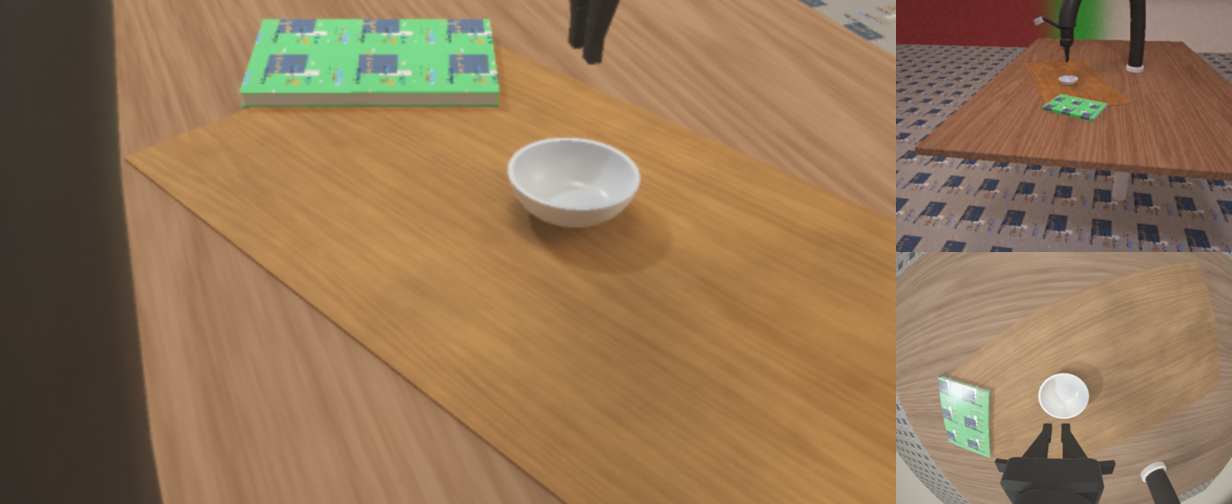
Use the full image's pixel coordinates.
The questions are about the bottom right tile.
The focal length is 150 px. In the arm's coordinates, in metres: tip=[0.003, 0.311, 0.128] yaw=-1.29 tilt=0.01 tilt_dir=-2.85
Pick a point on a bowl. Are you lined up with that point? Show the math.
Bowl: pixel (1063, 395)
Where the gripper would land: (1059, 390)
Offset right in the image ≈ 0.007 m
Offset up in the image ≈ -0.010 m
Image right, in the arm's axes = (cos(yaw), sin(yaw)) = (cos(-1.29), sin(-1.29)) = (0.277, -0.961)
Image up, in the arm's axes = (-sin(yaw), cos(yaw)) = (0.961, 0.277)
Move = offset right × image right + offset up × image up = 0.007 × (0.277, -0.961) + (-0.010) × (0.961, 0.277) = (-0.008, -0.009) m
Target = tip + move = (0.003, 0.311) + (-0.008, -0.009) = (-0.005, 0.302) m
Length of the move = √((-0.008)² + (-0.009)²) = 0.012 m
Lined up (within 0.02 m)? 0.012 < 0.02, so yes
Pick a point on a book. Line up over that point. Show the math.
Book: pixel (966, 414)
Where the gripper would land: (1059, 390)
Offset right in the image ≈ -0.210 m
Offset up in the image ≈ -0.054 m
Image right, in the arm's axes = (cos(yaw), sin(yaw)) = (cos(-1.29), sin(-1.29)) = (0.277, -0.961)
Image up, in the arm's axes = (-sin(yaw), cos(yaw)) = (0.961, 0.277)
Move = offset right × image right + offset up × image up = -0.210 × (0.277, -0.961) + (-0.054) × (0.961, 0.277) = (-0.110, 0.187) m
Target = tip + move = (0.003, 0.311) + (-0.110, 0.187) = (-0.107, 0.498) m
Length of the move = √((-0.110)² + 0.187²) = 0.217 m
Lined up before the move (within 0.02 m)? 0.217 ≥ 0.02, so no
